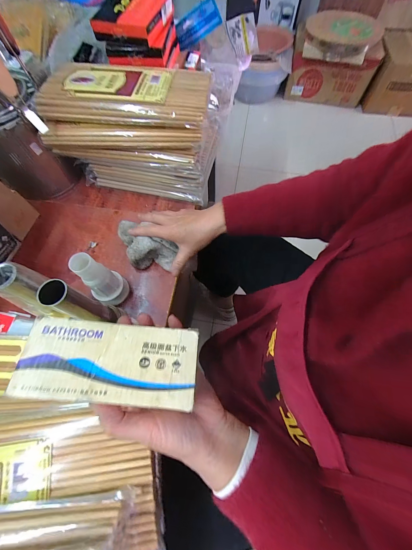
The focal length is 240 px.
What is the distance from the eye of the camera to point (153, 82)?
400mm

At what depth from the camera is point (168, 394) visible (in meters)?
0.187

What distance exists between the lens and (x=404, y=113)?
1.430 metres

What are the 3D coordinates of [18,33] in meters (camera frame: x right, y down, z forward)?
(-0.473, -0.607, 0.595)

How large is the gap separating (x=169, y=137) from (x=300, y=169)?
1711 mm

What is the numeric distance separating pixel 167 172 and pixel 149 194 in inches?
3.32

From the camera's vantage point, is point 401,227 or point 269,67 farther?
point 269,67

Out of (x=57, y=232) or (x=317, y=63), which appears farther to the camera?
(x=317, y=63)

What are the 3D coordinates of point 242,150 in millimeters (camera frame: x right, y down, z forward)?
(250, -852, 1617)

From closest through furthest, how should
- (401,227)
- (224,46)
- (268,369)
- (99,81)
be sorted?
(401,227) → (268,369) → (99,81) → (224,46)

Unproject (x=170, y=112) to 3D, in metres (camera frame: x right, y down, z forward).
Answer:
(-0.055, -0.256, 0.372)

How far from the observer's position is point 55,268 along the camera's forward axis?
464mm

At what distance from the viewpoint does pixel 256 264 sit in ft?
2.383

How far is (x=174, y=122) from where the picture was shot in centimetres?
38.0

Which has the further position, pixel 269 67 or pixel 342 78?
pixel 342 78

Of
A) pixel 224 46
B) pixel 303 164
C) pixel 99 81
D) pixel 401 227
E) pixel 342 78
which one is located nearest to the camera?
pixel 401 227

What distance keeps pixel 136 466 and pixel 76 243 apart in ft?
1.321

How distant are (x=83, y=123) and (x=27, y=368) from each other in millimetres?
400

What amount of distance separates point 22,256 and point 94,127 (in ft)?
0.924

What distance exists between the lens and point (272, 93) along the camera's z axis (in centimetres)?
142.6

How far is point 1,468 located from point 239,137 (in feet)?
5.645

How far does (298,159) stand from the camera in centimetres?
177.1

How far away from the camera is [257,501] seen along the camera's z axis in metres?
0.206
